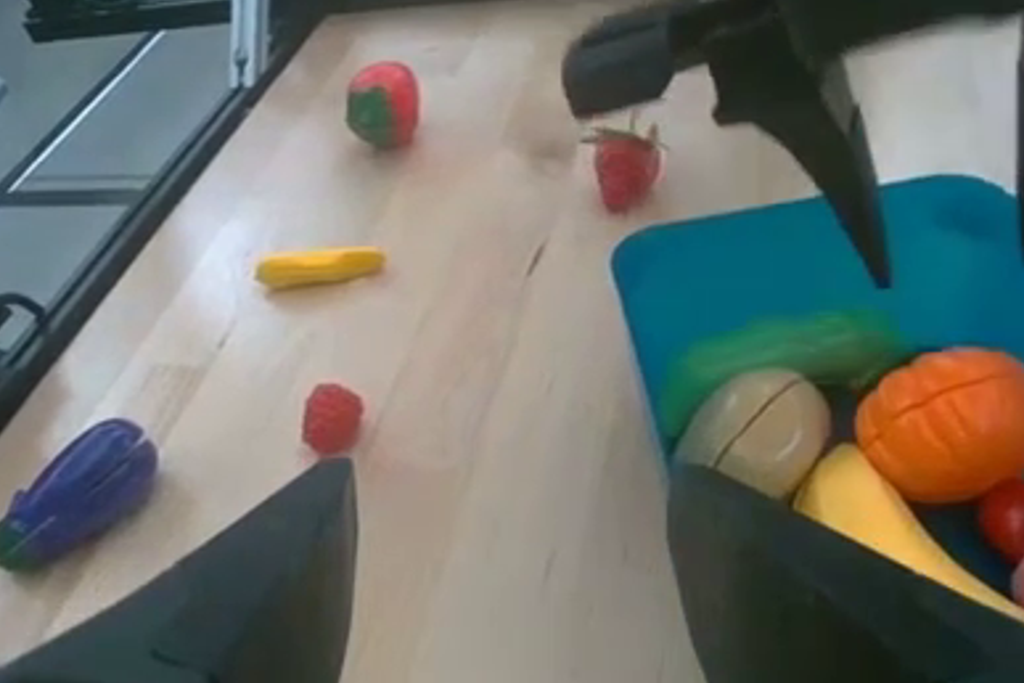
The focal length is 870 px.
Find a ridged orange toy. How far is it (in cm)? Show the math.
Pixel: (953, 419)
Endpoints: (924, 358), (986, 489)
Size in pixels = sqrt((986 - 924)^2 + (489 - 358)^2) = 145 px
True size ≈ 4.2 cm
Depth = focal length * true size / size in pixels = 870 * 4.2 / 145 = 25.2 cm
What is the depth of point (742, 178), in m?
0.425
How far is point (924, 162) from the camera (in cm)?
40.4
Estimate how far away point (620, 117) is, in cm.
49.0
